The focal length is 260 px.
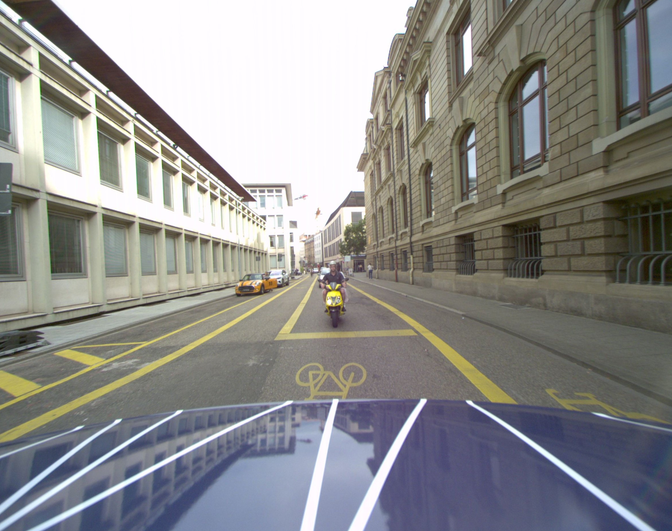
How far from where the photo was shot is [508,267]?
895cm

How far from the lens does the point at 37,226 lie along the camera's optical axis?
25.4 feet

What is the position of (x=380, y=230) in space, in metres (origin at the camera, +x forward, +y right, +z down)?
(27.84, 4.80, -3.71)

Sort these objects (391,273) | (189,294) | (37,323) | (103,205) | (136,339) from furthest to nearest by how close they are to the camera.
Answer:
(391,273) → (189,294) → (103,205) → (37,323) → (136,339)

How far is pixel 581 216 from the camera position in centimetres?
620

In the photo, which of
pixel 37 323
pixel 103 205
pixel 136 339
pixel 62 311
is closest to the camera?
pixel 136 339

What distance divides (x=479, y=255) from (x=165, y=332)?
11.2m

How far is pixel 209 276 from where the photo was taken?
1945 cm

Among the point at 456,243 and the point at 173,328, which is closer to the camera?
the point at 173,328

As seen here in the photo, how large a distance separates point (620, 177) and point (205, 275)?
2069 centimetres

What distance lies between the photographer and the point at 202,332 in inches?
291

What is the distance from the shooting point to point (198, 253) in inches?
688

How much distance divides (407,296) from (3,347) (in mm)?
12984

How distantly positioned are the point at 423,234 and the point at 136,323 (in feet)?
48.7

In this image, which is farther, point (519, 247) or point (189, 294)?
point (189, 294)

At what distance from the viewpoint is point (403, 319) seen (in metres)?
7.85

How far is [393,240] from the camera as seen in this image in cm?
2300

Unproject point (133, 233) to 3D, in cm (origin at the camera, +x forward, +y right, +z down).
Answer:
(1165, -905, -143)

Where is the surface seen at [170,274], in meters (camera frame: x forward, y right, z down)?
(14.69, -9.35, 0.53)

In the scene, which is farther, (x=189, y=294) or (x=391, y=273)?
(x=391, y=273)

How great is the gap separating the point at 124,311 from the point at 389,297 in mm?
12128

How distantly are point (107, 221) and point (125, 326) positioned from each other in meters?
4.97

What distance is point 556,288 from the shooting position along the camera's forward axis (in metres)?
6.83
